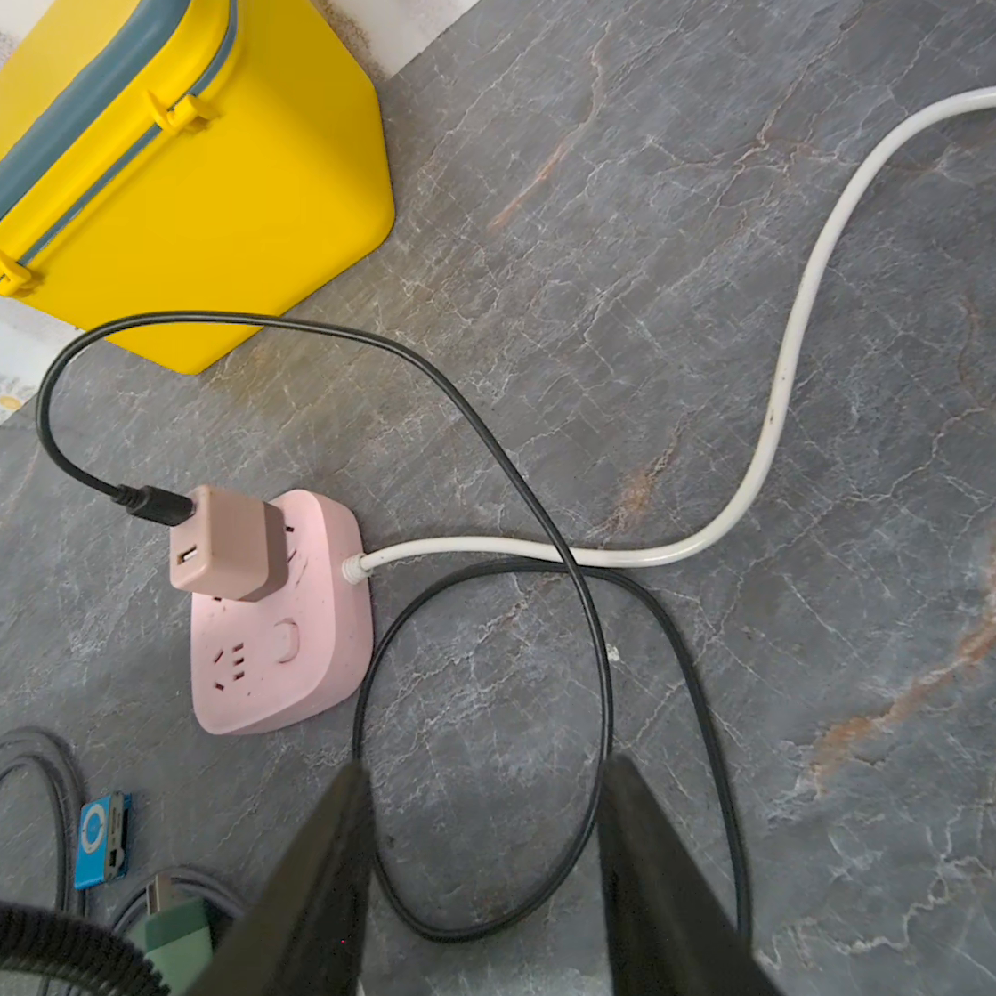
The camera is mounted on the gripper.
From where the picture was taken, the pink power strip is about 10.5 in away.
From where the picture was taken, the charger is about 10.3 in away.
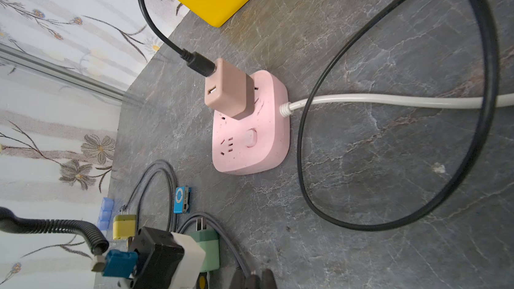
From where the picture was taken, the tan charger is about 7.5 in away.
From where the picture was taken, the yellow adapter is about 17.8 in away.
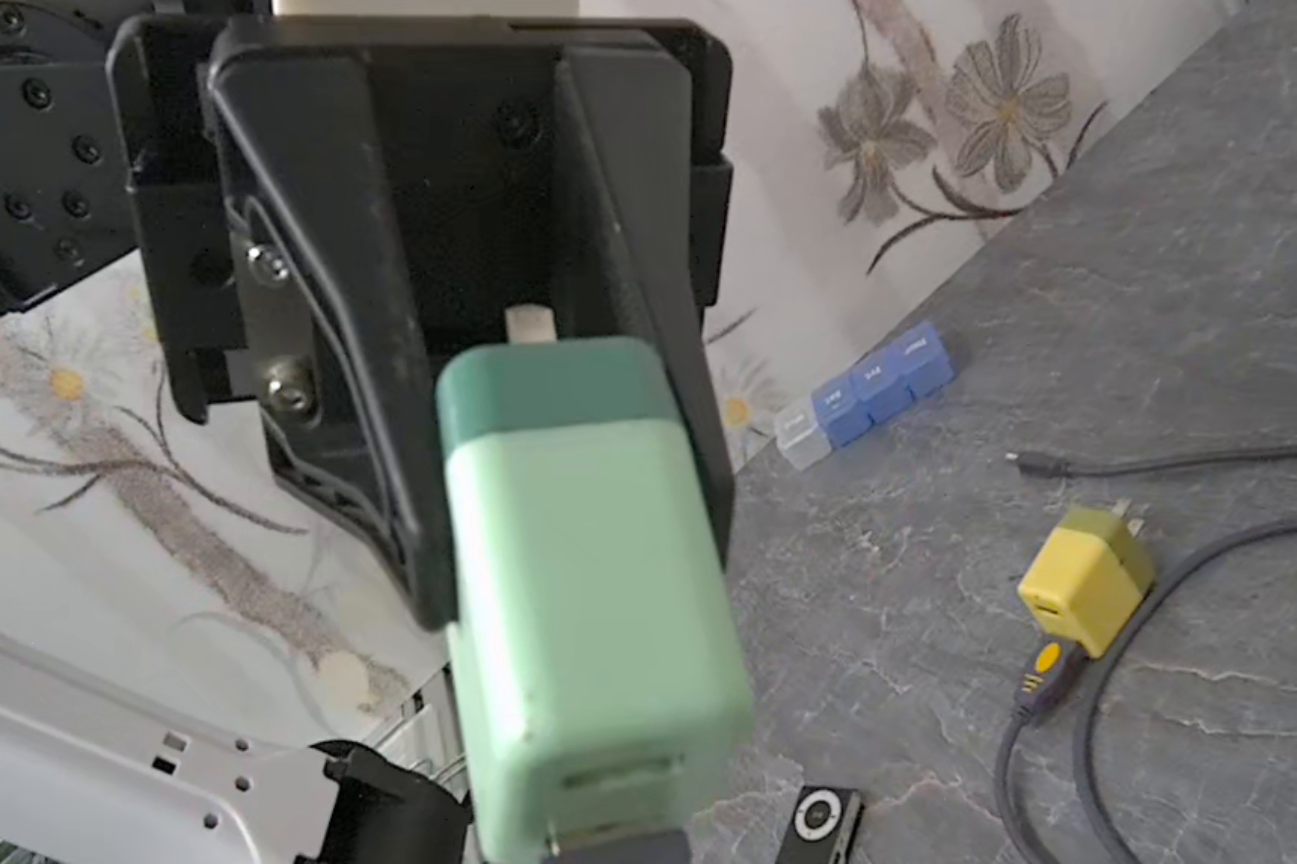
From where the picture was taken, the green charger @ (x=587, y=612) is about 4.0 in away.
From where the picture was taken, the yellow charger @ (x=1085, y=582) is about 16.3 in away.
